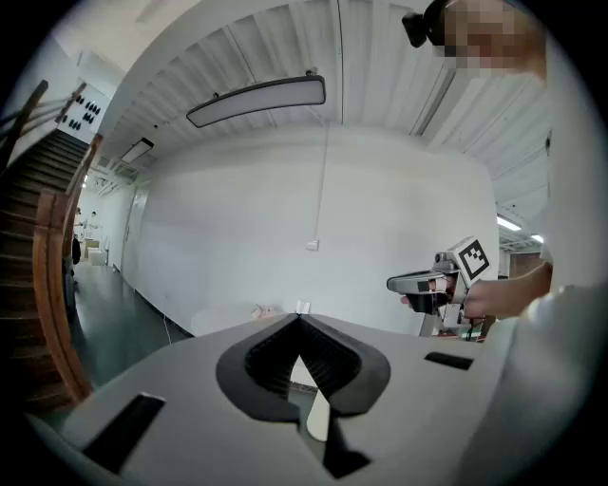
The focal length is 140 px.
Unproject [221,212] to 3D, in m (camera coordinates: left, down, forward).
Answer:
(0.841, -0.323, 1.359)

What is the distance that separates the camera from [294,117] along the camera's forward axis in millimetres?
1236

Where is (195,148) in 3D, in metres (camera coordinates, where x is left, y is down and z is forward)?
(1.643, -1.448, 1.649)

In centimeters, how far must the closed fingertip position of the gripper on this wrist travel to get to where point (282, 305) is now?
113.1

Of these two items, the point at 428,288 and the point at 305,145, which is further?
the point at 305,145

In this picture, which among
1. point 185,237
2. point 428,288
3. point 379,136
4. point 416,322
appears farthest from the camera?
point 185,237

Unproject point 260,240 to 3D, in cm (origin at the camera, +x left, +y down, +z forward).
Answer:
(37.0, -2.2, 123.1)

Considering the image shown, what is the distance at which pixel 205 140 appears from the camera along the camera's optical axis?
159.8 centimetres

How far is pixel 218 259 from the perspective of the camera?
1301 millimetres

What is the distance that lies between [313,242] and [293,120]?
4.465 ft

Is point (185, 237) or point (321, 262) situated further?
point (185, 237)

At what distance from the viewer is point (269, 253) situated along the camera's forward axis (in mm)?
1202

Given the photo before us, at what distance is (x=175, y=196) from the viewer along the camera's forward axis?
1.59 m

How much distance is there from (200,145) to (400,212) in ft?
8.77

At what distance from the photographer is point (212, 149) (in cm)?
154.4

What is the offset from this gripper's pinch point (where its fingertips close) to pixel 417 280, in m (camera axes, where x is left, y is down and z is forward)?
(-0.196, 0.013, 0.103)

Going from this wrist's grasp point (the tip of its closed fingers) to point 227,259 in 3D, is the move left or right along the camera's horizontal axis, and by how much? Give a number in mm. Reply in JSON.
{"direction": "left", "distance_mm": 729}

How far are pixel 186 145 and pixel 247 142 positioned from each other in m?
1.32

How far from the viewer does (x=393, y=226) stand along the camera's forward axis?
3.386 feet

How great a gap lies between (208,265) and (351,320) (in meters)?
1.44

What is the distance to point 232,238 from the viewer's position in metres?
1.29

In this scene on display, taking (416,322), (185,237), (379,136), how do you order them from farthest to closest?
(185,237) > (379,136) > (416,322)

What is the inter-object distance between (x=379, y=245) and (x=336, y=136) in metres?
1.13

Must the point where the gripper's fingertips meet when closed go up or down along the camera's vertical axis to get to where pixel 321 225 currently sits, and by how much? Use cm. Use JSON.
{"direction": "up", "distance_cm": 19.7}

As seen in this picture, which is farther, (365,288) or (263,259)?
(263,259)

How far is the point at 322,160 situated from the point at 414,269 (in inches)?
48.08

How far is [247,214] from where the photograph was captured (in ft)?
4.24
